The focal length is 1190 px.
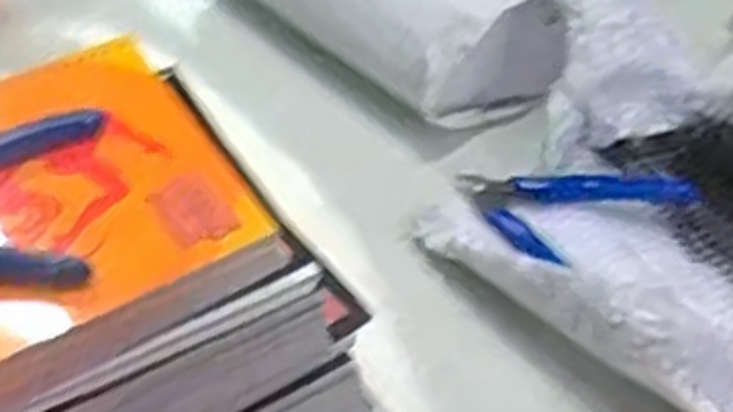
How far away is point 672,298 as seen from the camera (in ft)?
1.90

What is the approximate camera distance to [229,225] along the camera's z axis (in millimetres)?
441

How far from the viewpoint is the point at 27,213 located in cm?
45.2

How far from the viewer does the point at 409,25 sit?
25.63 inches

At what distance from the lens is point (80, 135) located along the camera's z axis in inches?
18.77

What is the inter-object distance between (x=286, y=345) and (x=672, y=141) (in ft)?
0.88

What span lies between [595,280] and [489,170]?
85 mm

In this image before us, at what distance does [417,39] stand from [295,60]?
0.338 feet

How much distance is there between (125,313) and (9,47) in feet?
1.19

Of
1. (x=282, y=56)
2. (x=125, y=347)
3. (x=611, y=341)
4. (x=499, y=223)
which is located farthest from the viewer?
(x=282, y=56)

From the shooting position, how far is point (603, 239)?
601 mm

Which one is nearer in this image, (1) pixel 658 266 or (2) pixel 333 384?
(2) pixel 333 384

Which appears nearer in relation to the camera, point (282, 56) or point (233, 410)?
point (233, 410)

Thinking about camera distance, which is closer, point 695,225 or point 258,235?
point 258,235

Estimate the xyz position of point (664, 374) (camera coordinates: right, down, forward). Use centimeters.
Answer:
(11.7, 6.6, 47.7)

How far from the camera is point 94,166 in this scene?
46.6 cm

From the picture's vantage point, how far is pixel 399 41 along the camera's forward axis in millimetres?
655

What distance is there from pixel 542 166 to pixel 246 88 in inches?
8.27

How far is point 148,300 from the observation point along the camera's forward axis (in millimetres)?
434

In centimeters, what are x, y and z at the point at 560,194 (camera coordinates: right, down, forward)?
(10.0, -0.6, 61.6)

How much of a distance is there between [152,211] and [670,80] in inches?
12.27

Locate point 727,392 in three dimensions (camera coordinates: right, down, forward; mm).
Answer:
(139, 72, 469)

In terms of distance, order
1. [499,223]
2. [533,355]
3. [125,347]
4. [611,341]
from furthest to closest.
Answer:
1. [499,223]
2. [533,355]
3. [611,341]
4. [125,347]
